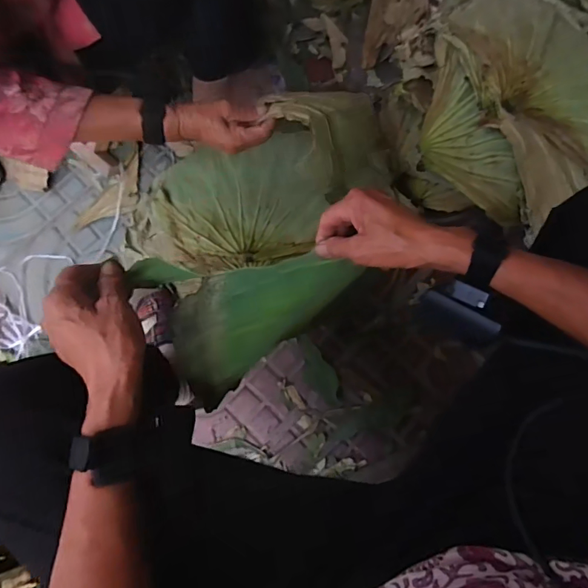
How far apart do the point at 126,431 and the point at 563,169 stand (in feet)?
2.306

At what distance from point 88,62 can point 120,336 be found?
46.9 centimetres

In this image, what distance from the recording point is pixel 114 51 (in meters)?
0.617

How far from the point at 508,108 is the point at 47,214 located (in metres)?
0.906

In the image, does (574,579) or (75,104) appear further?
(75,104)

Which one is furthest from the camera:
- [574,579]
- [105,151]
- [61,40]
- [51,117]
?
[105,151]

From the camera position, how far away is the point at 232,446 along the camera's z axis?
0.799 meters

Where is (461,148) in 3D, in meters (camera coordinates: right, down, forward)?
(0.281, -0.243, 0.679)

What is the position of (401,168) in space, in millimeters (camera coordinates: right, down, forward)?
(216, -250, 830)

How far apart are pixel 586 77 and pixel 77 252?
1.007m

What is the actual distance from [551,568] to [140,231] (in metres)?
0.766

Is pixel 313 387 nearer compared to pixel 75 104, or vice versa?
pixel 75 104

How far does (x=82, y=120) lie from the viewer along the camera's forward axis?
0.544m

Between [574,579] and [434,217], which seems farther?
[434,217]

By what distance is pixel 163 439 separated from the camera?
395 millimetres

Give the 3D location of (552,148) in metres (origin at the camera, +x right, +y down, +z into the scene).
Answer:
(0.415, -0.234, 0.636)

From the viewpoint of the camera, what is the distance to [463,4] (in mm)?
815

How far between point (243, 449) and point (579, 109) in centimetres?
81.7

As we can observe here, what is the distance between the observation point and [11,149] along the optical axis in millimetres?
561

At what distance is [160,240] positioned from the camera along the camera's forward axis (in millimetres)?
817

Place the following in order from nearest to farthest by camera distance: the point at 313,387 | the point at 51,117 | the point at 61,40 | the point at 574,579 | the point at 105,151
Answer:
the point at 574,579 < the point at 51,117 < the point at 61,40 < the point at 313,387 < the point at 105,151

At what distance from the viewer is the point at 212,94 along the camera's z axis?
0.860 meters

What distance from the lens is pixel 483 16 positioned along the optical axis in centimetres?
70.5
